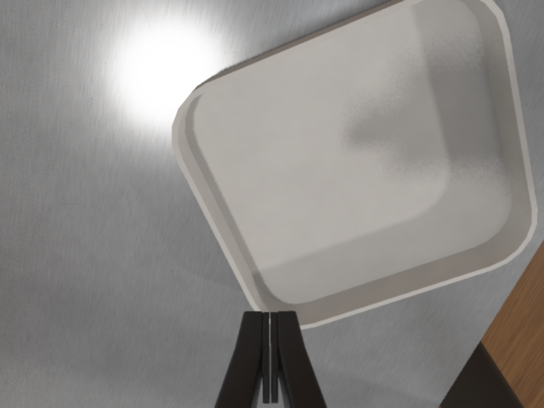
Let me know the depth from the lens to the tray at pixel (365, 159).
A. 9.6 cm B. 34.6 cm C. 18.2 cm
B.
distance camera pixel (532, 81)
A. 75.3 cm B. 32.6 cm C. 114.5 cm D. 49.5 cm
B.
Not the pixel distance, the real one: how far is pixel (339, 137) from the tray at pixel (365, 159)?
2.8 cm
